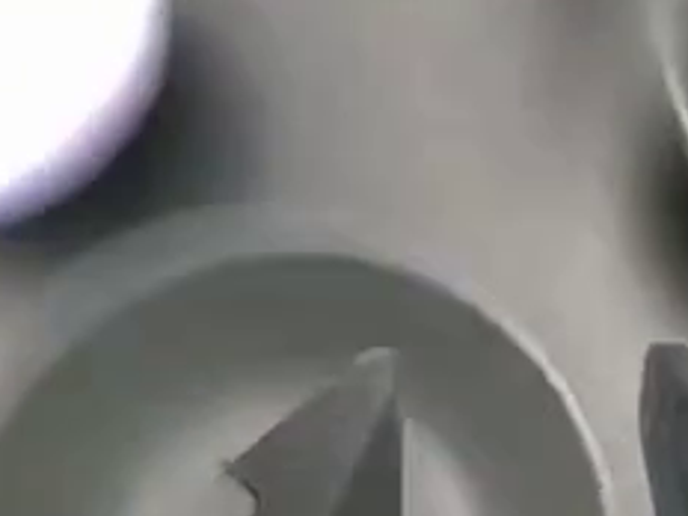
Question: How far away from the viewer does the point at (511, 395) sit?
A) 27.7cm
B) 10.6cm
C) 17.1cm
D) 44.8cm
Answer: A

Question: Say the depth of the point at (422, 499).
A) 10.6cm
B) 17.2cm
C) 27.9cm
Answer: C

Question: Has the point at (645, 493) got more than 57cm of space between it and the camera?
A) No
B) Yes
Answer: A

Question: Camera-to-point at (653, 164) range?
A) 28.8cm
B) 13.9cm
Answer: A

